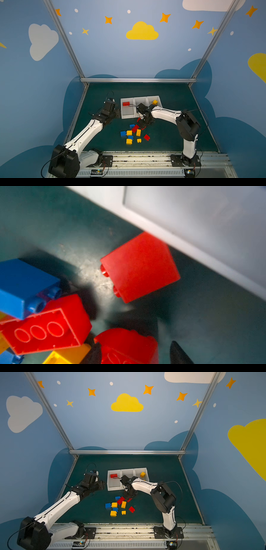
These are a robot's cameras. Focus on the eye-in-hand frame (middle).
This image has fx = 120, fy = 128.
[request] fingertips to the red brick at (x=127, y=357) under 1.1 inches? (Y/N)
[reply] Y
